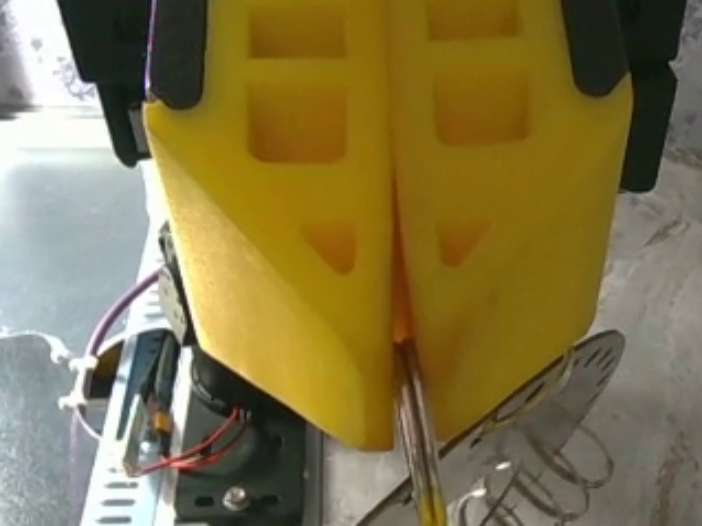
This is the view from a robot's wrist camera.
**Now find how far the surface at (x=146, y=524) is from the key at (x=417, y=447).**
0.426 m

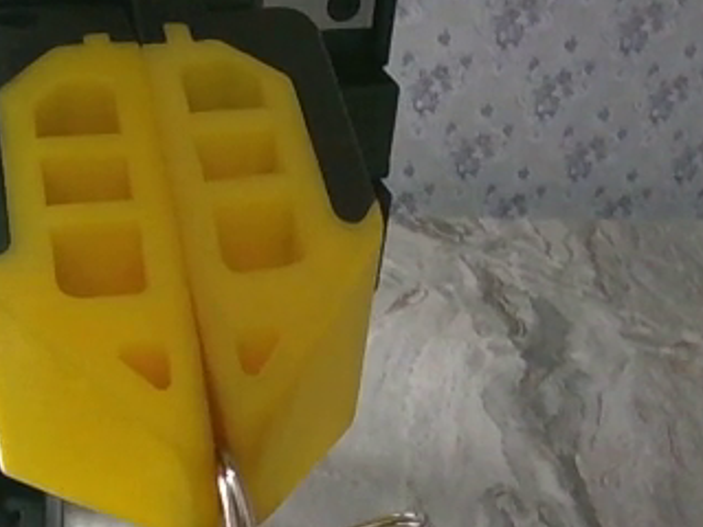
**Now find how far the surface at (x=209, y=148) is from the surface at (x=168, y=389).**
0.035 m

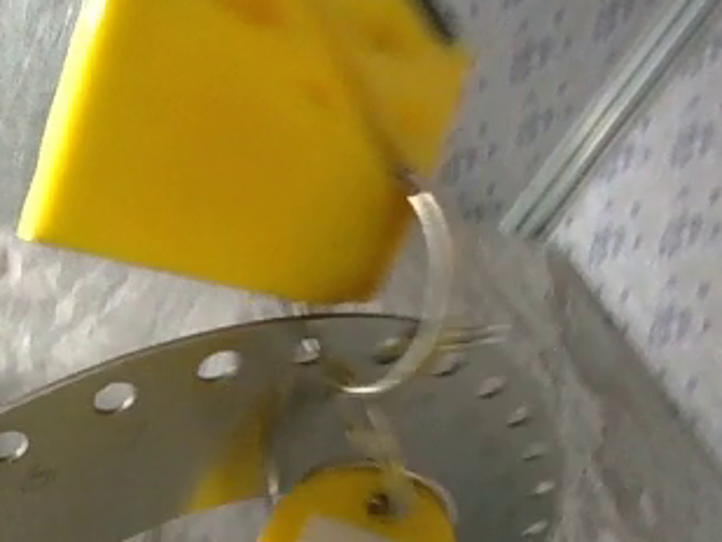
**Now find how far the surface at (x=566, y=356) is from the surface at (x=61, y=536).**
0.775 m

